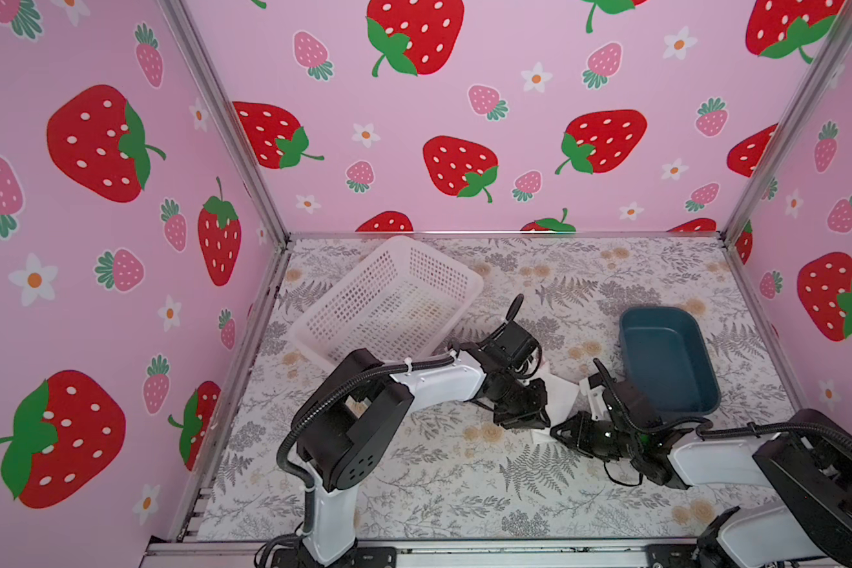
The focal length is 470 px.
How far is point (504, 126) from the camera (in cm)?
104.4
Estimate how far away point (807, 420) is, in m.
0.502
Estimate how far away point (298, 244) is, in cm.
123.5
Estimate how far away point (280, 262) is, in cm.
124.1
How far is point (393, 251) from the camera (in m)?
1.091
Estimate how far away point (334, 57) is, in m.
0.934
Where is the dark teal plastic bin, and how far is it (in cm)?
(665, 351), 101.0 cm
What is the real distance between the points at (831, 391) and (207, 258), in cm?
126.7
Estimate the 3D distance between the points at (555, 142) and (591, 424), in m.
0.624
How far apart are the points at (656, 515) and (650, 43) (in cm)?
86.8
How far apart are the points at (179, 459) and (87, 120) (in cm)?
59.1
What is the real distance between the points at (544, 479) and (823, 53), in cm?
96.3
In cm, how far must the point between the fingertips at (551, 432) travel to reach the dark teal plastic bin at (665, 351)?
31.5
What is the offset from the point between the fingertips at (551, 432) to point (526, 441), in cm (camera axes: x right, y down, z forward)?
-5.0, 1.6, -0.4
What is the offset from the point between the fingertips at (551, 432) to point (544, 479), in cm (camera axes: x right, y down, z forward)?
-2.0, 6.8, -4.9
